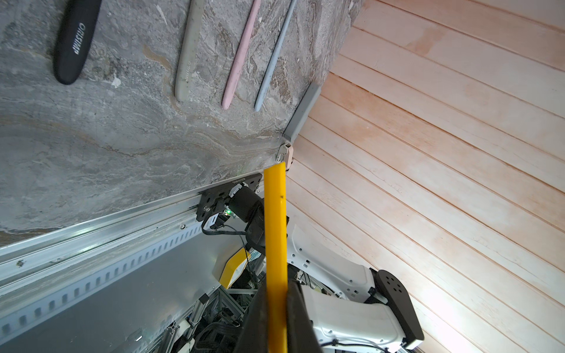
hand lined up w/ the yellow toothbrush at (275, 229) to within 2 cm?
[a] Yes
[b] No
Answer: b
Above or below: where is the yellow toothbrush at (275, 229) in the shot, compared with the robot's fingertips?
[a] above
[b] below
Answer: a
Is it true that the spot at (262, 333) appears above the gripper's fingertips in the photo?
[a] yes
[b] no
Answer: b
